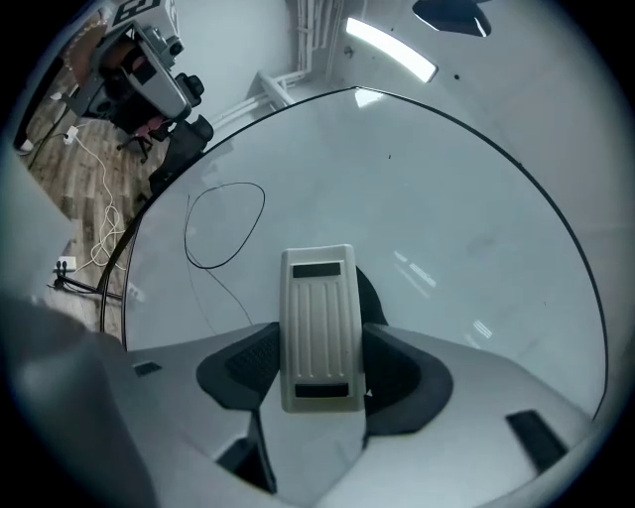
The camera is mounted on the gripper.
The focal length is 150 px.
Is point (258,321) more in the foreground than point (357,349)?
nope
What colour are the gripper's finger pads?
The gripper's finger pads are black.
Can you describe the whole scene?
A gripper with dark pads is around a pale, ribbed object with two dark rectangular patches, in front of a glossy white surface with a curved dark edge. A thin dark cable loops over the surface. Beyond it are a wood-look floor with white cables, some dark equipment, white walls and pipes.
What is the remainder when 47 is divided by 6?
5
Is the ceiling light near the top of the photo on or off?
It is on.
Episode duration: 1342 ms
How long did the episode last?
1342 ms
